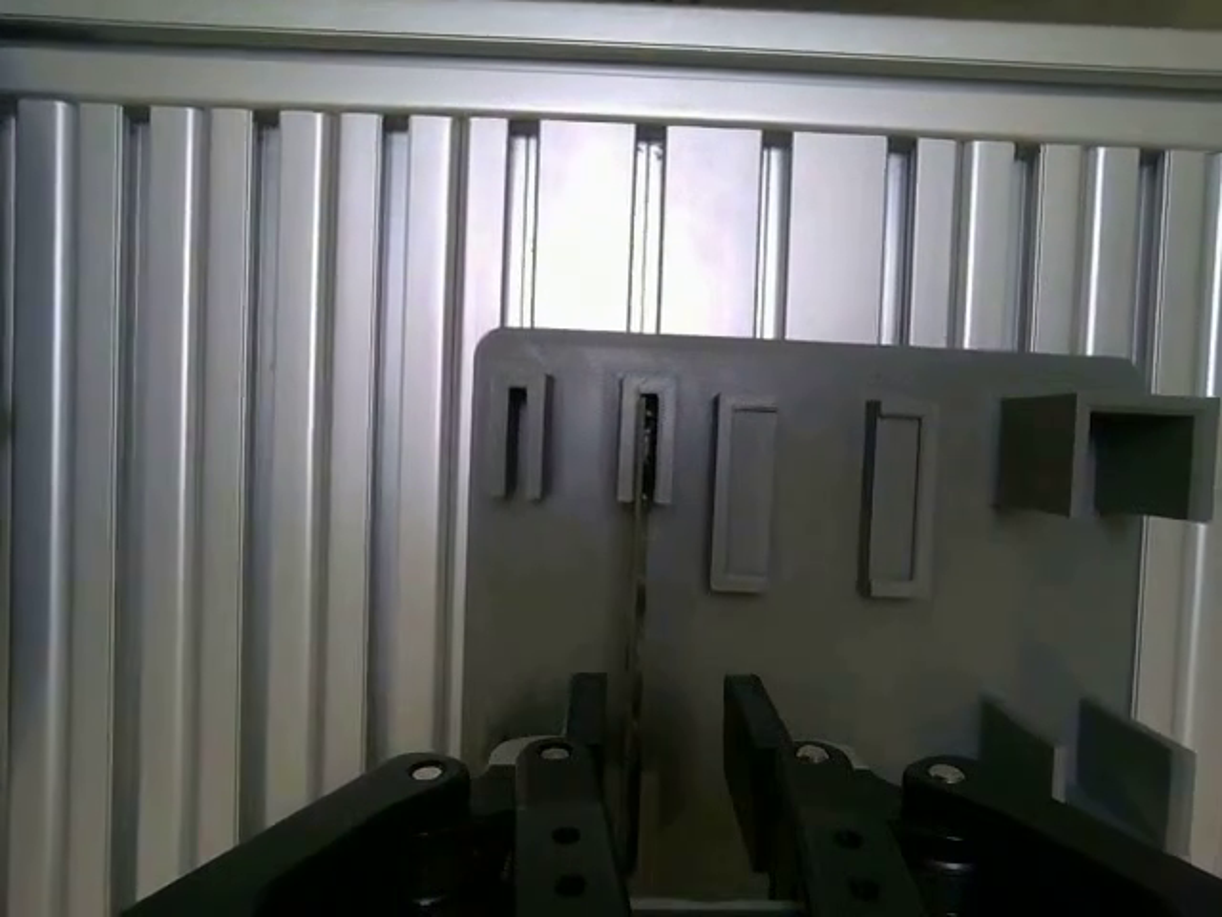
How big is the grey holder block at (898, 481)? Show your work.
Physical size: about 5.8 cm
Edge pixels: (893, 596), (903, 399)
Apparent size = sqrt((903 - 893)^2 + (596 - 399)^2) = 197 px
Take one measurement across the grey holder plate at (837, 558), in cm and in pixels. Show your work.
Physical size: about 20.8 cm
Edge pixels: (466, 605), (1132, 637)
Apparent size = sqrt((1132 - 466)^2 + (637 - 605)^2) = 667 px
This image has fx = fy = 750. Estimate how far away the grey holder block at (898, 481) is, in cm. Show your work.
Distance from the camera = focal length * physical size / apparent size = 750 * 5.8 / 197 = 22.1 cm
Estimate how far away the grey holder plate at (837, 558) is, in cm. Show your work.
Distance from the camera = focal length * physical size / apparent size = 750 * 20.8 / 667 = 23.4 cm
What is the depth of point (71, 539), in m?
0.234
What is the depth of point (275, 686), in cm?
23.5
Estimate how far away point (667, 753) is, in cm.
23.1
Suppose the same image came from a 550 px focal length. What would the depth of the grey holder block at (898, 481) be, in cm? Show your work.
Distance from the camera = focal length * physical size / apparent size = 550 * 5.8 / 197 = 16.2 cm
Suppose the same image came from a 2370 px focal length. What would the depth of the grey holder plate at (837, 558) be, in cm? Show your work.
Distance from the camera = focal length * physical size / apparent size = 2370 * 20.8 / 667 = 73.9 cm
